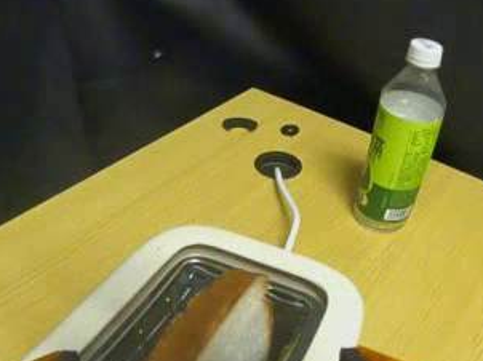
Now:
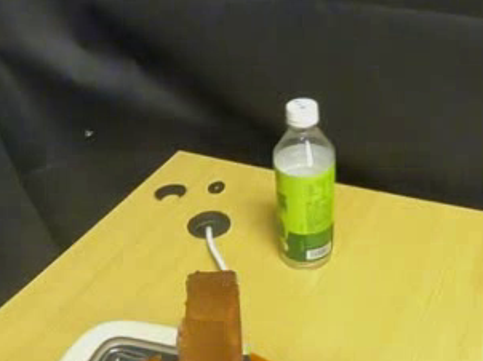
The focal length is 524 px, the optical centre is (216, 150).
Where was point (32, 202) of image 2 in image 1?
[80, 113]
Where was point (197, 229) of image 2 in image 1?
[265, 167]
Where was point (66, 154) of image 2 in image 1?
[127, 71]
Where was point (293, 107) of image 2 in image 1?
[417, 45]
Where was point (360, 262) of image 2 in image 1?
[434, 236]
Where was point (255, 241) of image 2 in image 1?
[325, 192]
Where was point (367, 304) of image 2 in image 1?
[434, 279]
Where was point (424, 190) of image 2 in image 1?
out of view
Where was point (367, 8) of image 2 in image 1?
out of view
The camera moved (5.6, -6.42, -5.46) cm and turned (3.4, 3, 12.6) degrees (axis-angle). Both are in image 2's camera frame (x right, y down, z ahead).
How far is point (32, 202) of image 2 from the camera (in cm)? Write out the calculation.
Match in image 1: (80, 113)
Lens distortion: too large to triangulate
Depth by eye ~ 99.9 cm
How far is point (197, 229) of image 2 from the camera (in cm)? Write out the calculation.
Match in image 1: (265, 167)
Lens distortion: too large to triangulate
Depth by eye ~ 68.4 cm
